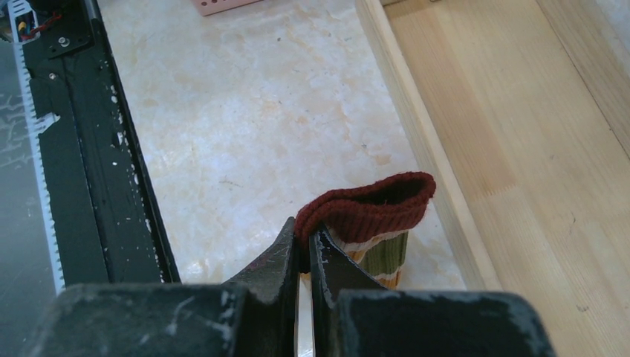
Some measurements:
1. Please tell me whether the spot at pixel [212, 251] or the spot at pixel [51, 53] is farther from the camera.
the spot at pixel [51, 53]
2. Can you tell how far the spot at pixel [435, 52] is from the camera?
Estimated at 16.1 inches.
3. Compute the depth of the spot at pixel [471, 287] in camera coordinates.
It's about 13.0 inches away.
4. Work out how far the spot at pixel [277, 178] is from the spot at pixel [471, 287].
I get 9.6 inches.
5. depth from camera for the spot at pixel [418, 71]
Depth: 16.0 inches.
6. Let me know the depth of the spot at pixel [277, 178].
It's about 15.5 inches away.
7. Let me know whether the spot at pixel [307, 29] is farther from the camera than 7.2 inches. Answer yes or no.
yes
